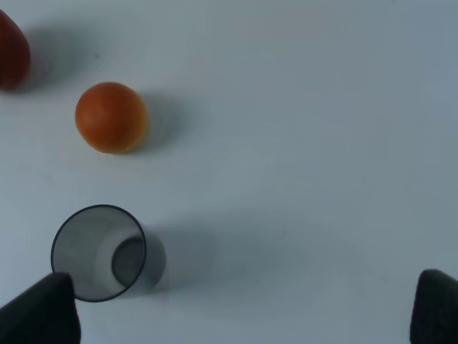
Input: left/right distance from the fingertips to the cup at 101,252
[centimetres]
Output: 10.8 to the left
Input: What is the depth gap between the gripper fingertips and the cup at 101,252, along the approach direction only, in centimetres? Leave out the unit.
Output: 22.9
